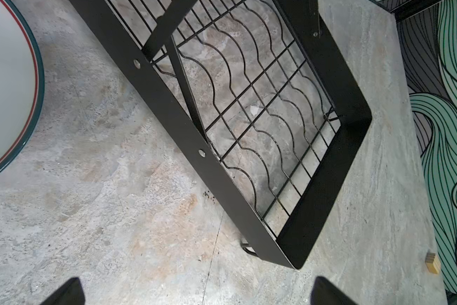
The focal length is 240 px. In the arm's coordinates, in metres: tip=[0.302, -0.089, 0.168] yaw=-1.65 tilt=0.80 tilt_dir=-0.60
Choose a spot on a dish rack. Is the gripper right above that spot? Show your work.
Dish rack: at (233, 42)
Going straight down, the gripper lands at: (121, 238)
Gap right in the image ≈ 0.129 m
Gap up in the image ≈ 0.230 m
Image right, in the arm's axes = (cos(yaw), sin(yaw)) = (cos(-1.65), sin(-1.65)) = (-0.079, -0.997)
Image up, in the arm's axes = (-sin(yaw), cos(yaw)) = (0.997, -0.079)
Move = gap right · image right + gap up · image up = 0.129 · (-0.079, -0.997) + 0.230 · (0.997, -0.079) = (0.219, -0.147) m
Goal = tip + move = (0.302, -0.089) + (0.219, -0.147) = (0.521, -0.236) m
Distance to move = √(0.219² + (-0.147)²) = 0.264 m
Lined up (within 0.02 m)? 0.264 ≥ 0.02, so no
